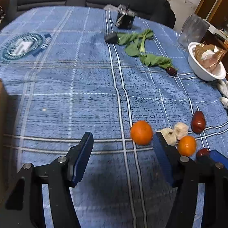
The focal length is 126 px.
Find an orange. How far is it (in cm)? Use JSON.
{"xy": [141, 132], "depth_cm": 15.3}
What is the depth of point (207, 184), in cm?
5.5
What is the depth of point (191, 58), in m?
0.31
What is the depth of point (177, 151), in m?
0.09
